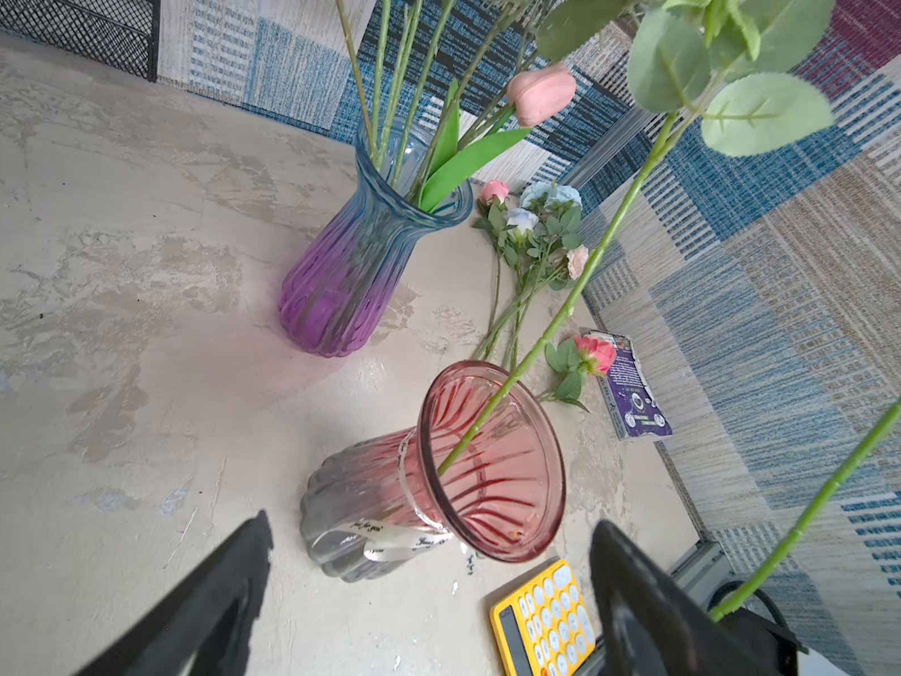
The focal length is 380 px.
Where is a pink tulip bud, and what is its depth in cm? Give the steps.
Location: (540, 90)
Edges: (515, 105), (573, 76)
Apparent span = sqrt((573 - 515)^2 + (105 - 76)^2) = 65 px
True span ≈ 4.4 cm
Distance = focal length * true span / apparent span = 380 * 4.4 / 65 = 25.7 cm
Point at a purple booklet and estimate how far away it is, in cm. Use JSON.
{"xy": [638, 418], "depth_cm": 67.1}
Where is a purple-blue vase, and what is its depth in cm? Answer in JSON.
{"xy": [341, 283], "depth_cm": 33.8}
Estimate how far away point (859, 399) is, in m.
0.534
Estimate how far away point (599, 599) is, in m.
0.095
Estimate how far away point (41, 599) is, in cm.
23.5
